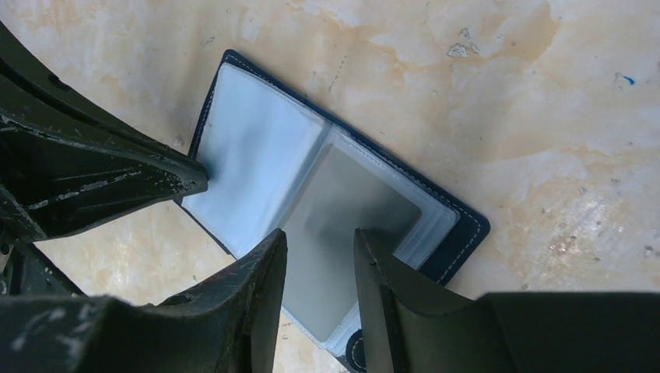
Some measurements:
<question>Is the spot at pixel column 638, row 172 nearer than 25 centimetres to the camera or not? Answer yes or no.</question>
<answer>Yes.</answer>
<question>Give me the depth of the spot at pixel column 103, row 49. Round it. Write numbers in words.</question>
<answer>Twenty-four centimetres.</answer>
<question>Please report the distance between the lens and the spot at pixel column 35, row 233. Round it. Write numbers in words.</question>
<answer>Sixteen centimetres.</answer>
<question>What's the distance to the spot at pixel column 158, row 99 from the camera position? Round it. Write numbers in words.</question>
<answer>Twenty-two centimetres.</answer>
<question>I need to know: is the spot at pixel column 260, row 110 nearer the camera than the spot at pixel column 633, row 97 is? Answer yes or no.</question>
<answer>No.</answer>
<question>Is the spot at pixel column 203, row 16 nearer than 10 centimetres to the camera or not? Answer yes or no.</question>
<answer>No.</answer>
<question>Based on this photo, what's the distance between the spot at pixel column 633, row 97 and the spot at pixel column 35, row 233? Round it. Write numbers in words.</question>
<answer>Twenty-five centimetres.</answer>
